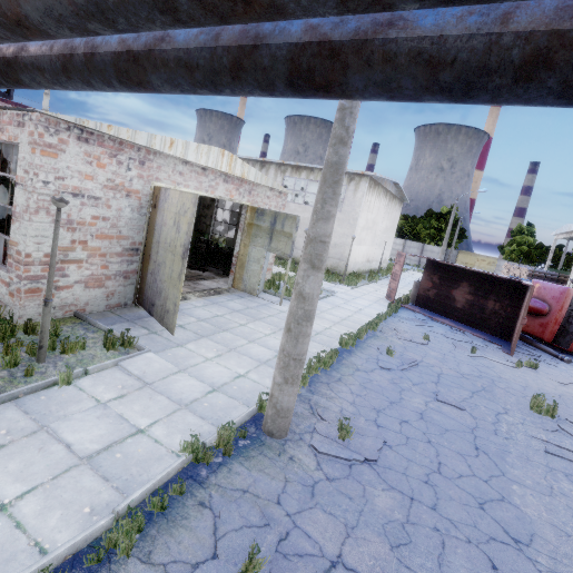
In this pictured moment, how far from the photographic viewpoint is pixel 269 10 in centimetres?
152

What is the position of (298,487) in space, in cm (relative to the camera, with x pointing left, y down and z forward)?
(-17, 299, 557)

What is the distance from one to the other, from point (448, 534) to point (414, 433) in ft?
8.28

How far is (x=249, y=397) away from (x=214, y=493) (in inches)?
106

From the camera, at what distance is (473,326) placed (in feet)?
63.3

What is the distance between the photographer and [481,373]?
12.8 m

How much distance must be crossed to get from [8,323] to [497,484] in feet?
34.1

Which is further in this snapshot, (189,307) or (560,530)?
(189,307)

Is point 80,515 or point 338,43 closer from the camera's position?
point 338,43

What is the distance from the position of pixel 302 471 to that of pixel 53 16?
6.28 meters

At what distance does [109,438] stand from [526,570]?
6069mm

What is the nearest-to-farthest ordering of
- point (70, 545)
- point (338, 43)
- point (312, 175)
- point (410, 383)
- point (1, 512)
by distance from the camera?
point (338, 43) → point (70, 545) → point (1, 512) → point (410, 383) → point (312, 175)

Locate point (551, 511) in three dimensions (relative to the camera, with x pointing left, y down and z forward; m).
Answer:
(-4.41, 3.73, 6.50)

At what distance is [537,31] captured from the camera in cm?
173

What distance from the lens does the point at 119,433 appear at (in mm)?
5679

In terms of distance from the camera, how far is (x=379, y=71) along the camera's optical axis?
84.0 inches

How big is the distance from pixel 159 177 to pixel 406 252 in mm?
51865

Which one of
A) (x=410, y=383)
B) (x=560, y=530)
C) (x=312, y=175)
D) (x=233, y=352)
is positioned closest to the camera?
(x=560, y=530)

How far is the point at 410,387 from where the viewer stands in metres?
10.2

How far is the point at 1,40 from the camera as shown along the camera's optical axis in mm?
2585

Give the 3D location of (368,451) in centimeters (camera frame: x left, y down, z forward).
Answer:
(-148, 297, 681)

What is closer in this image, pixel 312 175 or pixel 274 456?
pixel 274 456

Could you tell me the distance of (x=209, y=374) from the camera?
8.27 m
